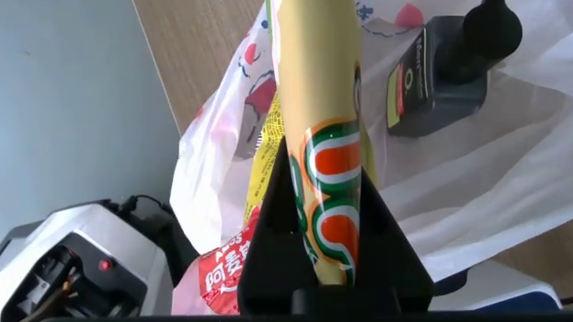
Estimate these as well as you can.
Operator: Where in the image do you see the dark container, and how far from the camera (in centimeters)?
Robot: x=434, y=81, 19.2 centimeters
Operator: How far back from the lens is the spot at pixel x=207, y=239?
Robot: 19.1 centimeters.
